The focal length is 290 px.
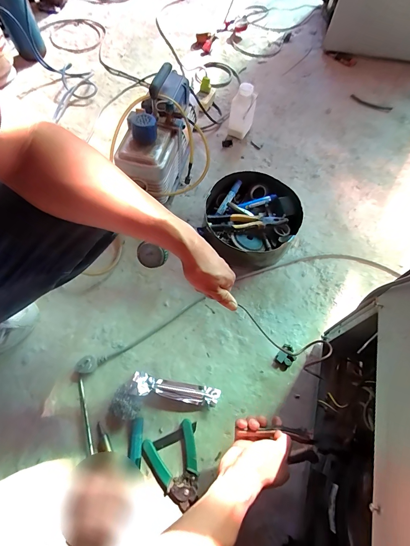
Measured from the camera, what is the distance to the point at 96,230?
39.5cm

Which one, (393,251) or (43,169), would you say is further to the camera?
(393,251)

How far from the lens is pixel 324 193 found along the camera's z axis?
2.797ft

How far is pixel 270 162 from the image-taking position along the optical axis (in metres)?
0.90

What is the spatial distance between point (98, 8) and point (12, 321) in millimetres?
1451

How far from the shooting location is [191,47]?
119.2cm

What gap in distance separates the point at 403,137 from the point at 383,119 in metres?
0.13

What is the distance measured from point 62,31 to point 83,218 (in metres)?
1.30

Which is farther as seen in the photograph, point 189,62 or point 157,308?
point 189,62

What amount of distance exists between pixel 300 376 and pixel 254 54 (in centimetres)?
133.1

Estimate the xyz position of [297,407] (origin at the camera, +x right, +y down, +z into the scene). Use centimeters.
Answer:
(18.6, 27.1, 58.2)

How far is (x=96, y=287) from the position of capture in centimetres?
68.6

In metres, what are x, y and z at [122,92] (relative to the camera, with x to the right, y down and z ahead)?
(-0.301, -0.654, 1.018)

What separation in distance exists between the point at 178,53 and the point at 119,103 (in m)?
0.40

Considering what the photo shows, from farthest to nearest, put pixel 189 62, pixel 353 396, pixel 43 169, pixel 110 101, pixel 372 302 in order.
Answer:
pixel 189 62, pixel 110 101, pixel 353 396, pixel 372 302, pixel 43 169

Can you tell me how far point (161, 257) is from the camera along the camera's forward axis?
0.61 metres

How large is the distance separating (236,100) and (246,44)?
633 mm

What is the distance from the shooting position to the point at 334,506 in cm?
44.4

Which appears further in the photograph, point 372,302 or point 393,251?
point 393,251

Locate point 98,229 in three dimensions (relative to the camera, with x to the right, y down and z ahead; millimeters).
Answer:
(-147, -61, 394)

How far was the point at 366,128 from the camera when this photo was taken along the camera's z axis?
3.245ft

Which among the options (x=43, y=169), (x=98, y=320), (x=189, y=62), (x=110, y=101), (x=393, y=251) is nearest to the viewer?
(x=43, y=169)

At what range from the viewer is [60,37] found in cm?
114.2
